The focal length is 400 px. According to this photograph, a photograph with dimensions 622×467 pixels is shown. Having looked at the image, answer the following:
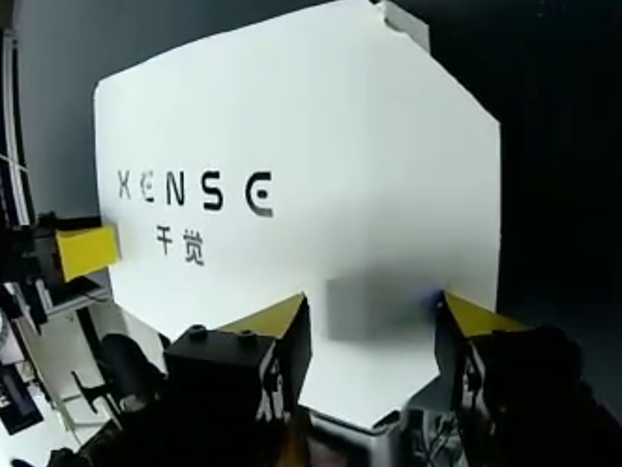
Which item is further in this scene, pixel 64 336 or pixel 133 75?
pixel 64 336

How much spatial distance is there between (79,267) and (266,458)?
166 mm

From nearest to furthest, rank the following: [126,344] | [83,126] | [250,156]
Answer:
1. [250,156]
2. [83,126]
3. [126,344]

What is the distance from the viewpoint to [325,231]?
0.129 meters

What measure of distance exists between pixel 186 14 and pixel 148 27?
4.7 centimetres

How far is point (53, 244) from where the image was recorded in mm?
179

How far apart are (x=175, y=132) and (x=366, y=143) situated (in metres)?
0.097

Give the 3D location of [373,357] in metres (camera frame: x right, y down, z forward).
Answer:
(0.020, 0.044, 0.132)

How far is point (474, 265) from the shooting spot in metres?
0.113

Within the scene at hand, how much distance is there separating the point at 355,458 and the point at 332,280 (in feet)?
3.181

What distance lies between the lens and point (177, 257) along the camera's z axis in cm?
18.4

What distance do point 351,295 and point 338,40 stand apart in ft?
0.267

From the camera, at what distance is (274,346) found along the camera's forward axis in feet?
0.288

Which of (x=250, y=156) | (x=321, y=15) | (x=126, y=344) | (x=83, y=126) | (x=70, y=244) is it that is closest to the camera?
(x=321, y=15)

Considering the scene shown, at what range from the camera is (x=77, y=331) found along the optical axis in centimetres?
276.8

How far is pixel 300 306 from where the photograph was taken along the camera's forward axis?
11.1cm

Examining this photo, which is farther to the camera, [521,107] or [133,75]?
[133,75]

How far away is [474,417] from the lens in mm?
74

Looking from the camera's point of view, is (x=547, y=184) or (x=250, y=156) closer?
(x=547, y=184)

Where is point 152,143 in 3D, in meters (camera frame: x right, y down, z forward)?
(-0.079, -0.041, 0.181)

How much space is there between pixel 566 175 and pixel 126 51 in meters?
0.292

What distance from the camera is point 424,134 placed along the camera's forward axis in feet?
0.347

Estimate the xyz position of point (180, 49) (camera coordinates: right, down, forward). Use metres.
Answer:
(-0.061, -0.078, 0.156)
